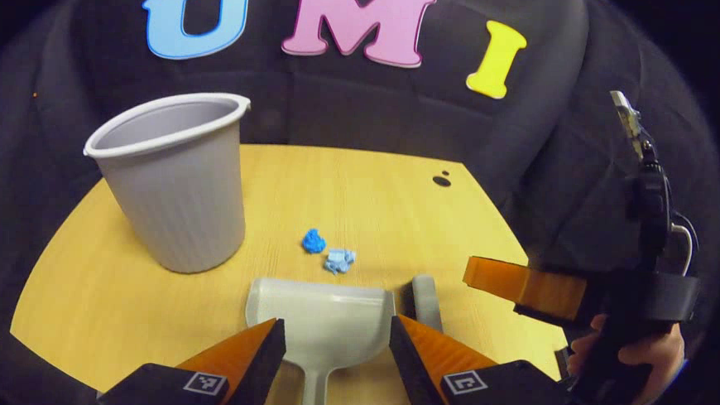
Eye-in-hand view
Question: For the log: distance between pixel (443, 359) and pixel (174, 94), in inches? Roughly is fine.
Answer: That's roughly 26 inches.

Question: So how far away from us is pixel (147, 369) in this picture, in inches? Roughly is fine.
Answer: Approximately 2 inches.

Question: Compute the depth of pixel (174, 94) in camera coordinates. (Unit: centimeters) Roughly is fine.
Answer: The depth is 44 centimeters.

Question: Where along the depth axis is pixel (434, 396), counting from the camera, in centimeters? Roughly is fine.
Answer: 6 centimeters or so.

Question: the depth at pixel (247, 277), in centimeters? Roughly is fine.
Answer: Pixel (247, 277) sits about 30 centimeters away.

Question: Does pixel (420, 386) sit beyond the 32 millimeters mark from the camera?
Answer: Yes.

